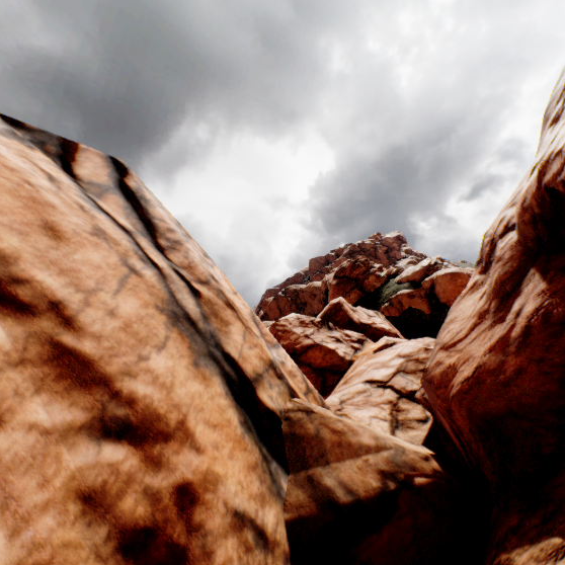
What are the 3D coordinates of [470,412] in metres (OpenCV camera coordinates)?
(3.88, 2.68, 6.64)

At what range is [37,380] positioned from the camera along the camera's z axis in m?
4.06

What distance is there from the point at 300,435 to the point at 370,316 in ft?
76.7

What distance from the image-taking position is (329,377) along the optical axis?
2049 cm

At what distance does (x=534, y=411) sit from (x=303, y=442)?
4637mm

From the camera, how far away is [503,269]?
7504mm

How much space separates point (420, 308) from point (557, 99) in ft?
118

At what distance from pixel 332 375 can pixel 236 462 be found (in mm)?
15179

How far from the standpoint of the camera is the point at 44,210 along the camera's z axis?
566cm

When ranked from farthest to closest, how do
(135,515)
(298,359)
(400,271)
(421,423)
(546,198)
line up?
(400,271), (298,359), (421,423), (546,198), (135,515)

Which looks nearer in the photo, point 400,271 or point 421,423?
point 421,423

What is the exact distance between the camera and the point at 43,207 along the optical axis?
568 cm

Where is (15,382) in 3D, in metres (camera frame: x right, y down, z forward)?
(-3.05, 1.14, 3.82)

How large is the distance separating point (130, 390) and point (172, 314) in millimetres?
2151

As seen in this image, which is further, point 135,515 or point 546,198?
point 546,198

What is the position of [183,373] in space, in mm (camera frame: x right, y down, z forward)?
(-1857, 1714, 6225)

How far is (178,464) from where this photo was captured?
5.02m

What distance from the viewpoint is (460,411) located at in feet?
22.8

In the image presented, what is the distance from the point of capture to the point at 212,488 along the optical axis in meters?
5.27

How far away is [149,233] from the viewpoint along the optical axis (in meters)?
8.64

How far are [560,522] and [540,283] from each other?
3.98m

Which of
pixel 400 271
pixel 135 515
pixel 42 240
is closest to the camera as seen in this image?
pixel 135 515

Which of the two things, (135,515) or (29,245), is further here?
(29,245)
